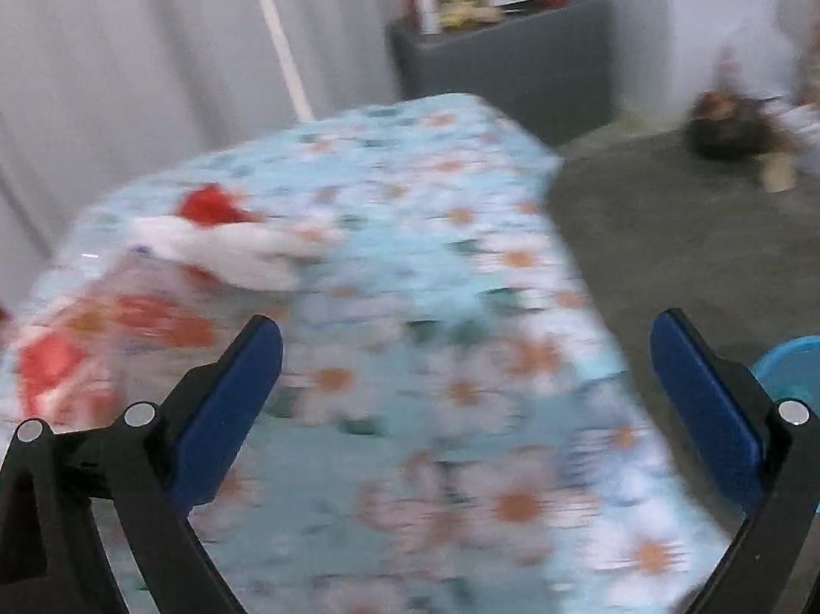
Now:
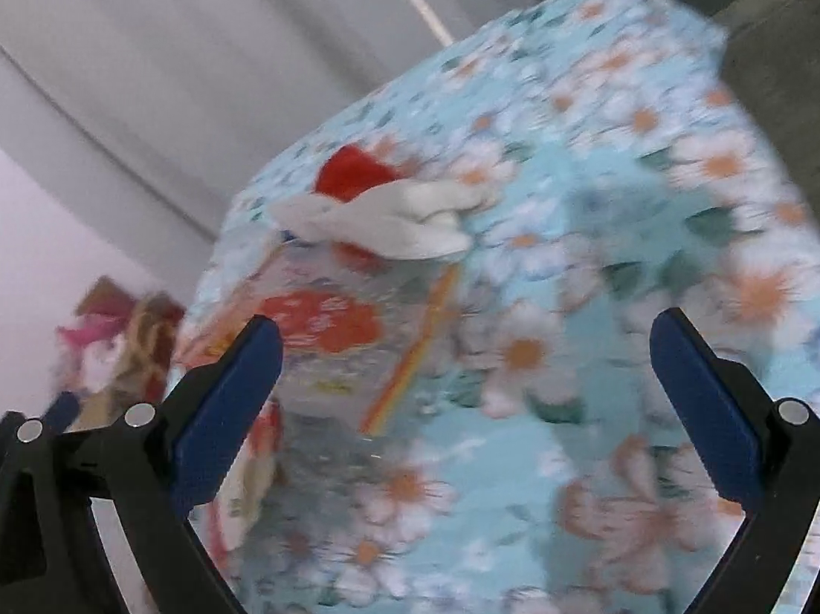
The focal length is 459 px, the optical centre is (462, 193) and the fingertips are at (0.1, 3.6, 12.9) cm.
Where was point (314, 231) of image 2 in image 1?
[170, 248]
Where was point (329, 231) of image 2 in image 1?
[184, 251]
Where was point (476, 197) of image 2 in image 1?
[311, 250]
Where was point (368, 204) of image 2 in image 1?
[221, 236]
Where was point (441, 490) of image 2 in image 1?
[254, 485]
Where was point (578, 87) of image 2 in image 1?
[414, 180]
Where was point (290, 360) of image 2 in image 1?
[138, 347]
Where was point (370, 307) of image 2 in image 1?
[208, 321]
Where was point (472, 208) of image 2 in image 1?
[306, 259]
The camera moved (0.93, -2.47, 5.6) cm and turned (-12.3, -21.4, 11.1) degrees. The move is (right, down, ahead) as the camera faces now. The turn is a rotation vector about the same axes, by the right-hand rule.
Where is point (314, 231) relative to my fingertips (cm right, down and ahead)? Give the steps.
Match in image 1: (170, 248)
Lens distortion: too large to triangulate
Depth by eye ≈ 31.0 cm
Right of the camera ≈ -10.4 cm
Down from the camera ≈ 2.7 cm
Offset = (right, down, depth) - fingertips = (-10.4, 2.7, 31.0) - (0.1, 3.6, 12.9) = (-10.5, -0.9, 18.1) cm
Would closing now pinch that exact spot? no
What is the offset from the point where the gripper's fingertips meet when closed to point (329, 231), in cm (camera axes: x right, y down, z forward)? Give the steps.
Match in image 1: (184, 251)
Lens distortion: too large to triangulate
Depth by eye ≈ 30.2 cm
Right of the camera ≈ -9.0 cm
Down from the camera ≈ 2.6 cm
Offset = (right, down, depth) - fingertips = (-9.0, 2.6, 30.2) - (0.1, 3.6, 12.9) = (-9.1, -1.0, 17.3) cm
Would closing now pinch that exact spot? no
